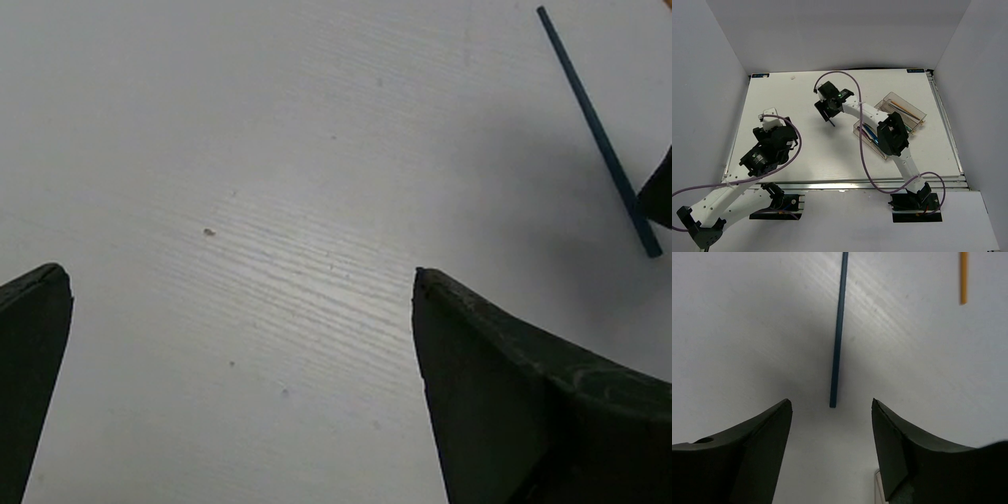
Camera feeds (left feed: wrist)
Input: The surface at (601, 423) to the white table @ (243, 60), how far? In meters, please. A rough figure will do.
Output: roughly 0.38 m
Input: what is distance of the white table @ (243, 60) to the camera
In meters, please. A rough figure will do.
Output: roughly 0.41 m
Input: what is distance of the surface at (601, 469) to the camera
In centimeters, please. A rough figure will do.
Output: roughly 7 cm
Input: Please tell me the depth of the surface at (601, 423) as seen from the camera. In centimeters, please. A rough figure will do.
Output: roughly 7 cm
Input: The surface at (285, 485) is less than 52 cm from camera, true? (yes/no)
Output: yes
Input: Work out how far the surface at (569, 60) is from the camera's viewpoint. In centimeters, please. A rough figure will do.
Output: roughly 44 cm
